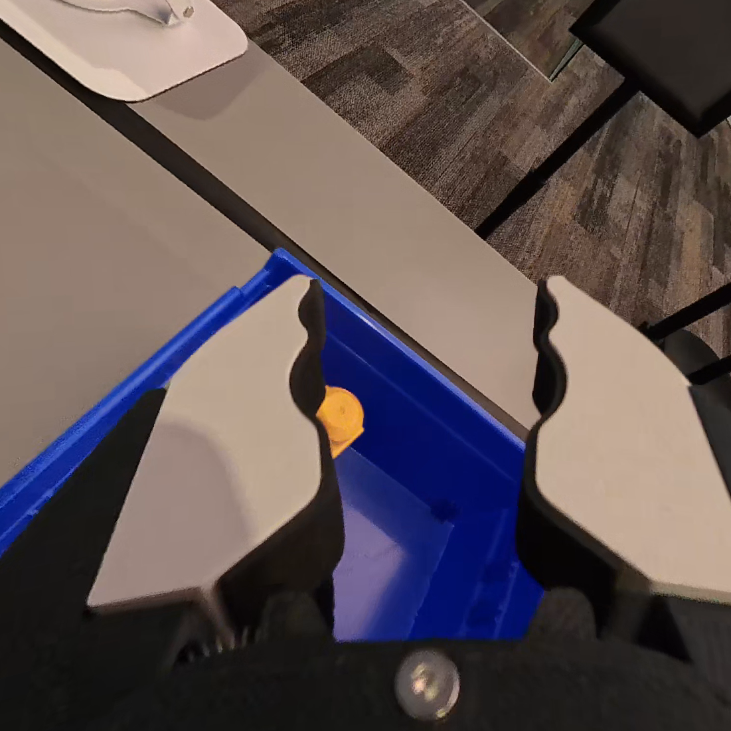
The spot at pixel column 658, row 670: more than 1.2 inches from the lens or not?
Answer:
Yes
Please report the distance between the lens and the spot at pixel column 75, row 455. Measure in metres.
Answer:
Approx. 0.218 metres
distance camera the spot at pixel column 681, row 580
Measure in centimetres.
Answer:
Approx. 6.1 centimetres
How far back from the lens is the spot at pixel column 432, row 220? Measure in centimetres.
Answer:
Approx. 49.2 centimetres
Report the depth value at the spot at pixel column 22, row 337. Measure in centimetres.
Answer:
Approx. 31.4 centimetres
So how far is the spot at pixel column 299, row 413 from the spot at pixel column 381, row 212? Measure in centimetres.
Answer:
Approx. 40.7 centimetres
